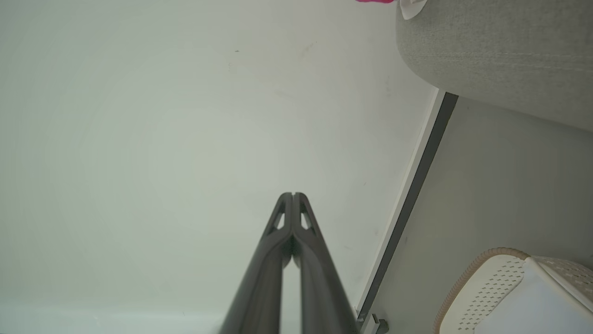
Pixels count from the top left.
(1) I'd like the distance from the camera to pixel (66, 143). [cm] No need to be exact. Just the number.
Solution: 59
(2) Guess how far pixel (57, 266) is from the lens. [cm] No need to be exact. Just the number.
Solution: 80
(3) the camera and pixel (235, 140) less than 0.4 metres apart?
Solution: no
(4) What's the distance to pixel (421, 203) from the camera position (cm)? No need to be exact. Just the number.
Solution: 75
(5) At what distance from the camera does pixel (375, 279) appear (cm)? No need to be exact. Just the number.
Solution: 95
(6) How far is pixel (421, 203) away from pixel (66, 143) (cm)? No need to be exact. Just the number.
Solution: 107
